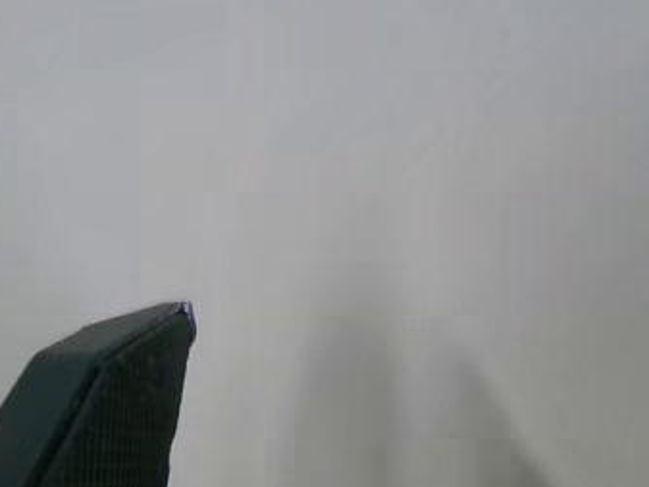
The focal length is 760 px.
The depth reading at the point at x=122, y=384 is 8 cm.
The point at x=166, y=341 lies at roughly 9 cm from the camera.
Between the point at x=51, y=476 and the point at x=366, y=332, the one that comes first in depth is the point at x=51, y=476.
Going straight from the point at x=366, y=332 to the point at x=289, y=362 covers 2 cm.
